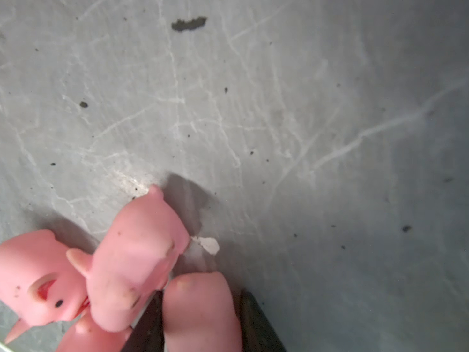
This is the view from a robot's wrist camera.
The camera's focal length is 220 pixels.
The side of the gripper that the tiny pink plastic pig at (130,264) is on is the left.
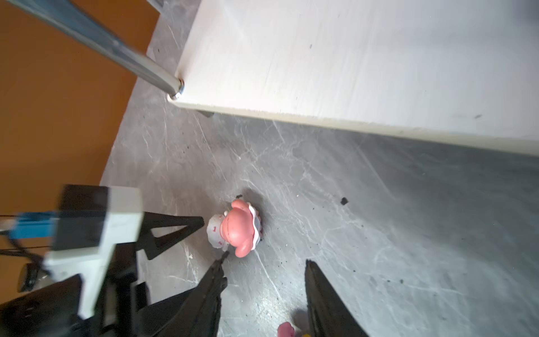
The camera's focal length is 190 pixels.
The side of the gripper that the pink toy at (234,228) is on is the left.
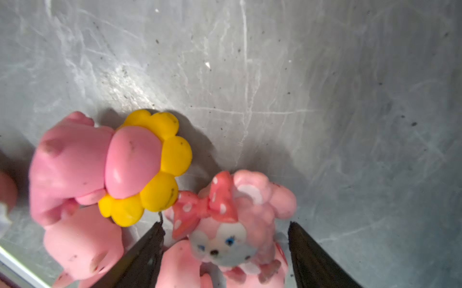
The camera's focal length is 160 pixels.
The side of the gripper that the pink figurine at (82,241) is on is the left.
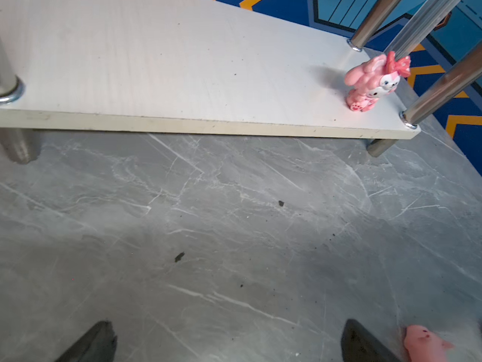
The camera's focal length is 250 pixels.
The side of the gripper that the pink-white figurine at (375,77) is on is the right.
